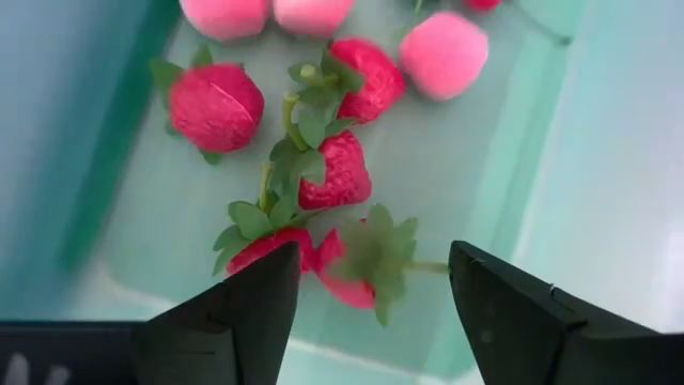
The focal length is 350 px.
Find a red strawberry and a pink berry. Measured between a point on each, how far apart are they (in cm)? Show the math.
Red strawberry: pixel (215, 96), depth ≈ 11.2 cm
Pink berry: pixel (312, 17), depth ≈ 12.0 cm
Difference in the image plane ≈ 4.3 cm
Depth difference = 12.0 − 11.2 = 0.8 cm
Straight-line distance = √(difference in the image plane² + depth difference²) = √(4.3² + 0.8²) = 4.4 cm
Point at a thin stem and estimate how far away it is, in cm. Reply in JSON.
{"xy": [291, 99], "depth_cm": 11.2}
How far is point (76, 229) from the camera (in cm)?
12.4
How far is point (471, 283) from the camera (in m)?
0.09
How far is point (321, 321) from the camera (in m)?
0.14
